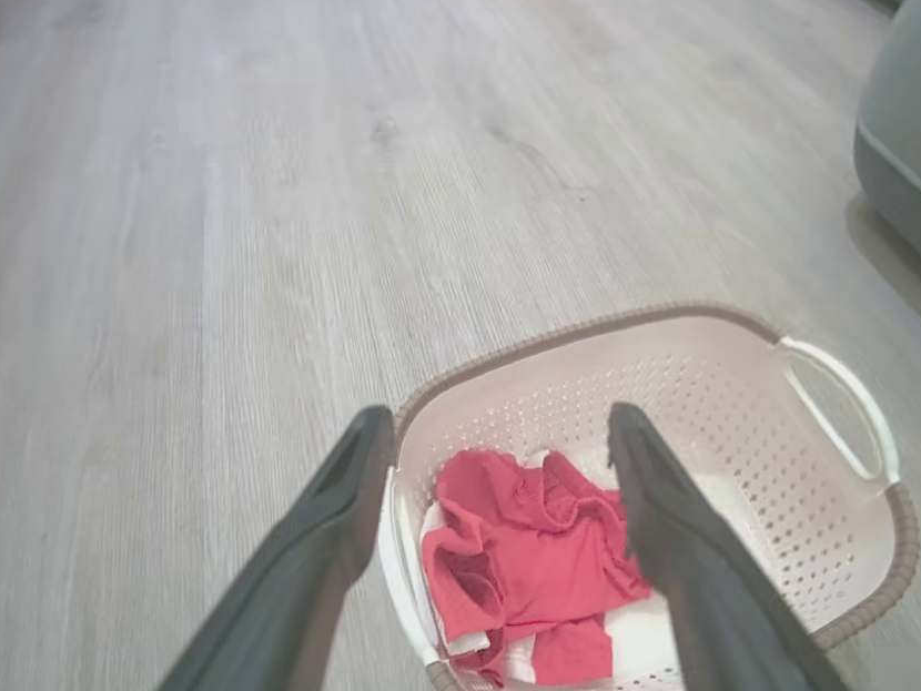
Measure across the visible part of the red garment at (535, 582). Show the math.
Physical size ≈ 15.9 cm
Edges: (535, 468), (535, 681)
Size in pixels = 681 − 468 = 213 px
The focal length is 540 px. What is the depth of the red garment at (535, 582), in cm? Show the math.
Distance = focal length × physical size ÷ size in pixels = 540 × 15.9 ÷ 213 = 40.3 cm
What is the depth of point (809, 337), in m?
0.57
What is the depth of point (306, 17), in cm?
109.7
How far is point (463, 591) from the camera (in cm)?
33.0
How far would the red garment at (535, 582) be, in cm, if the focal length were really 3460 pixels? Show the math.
Distance = focal length × physical size ÷ size in pixels = 3460 × 15.9 ÷ 213 = 258.3 cm
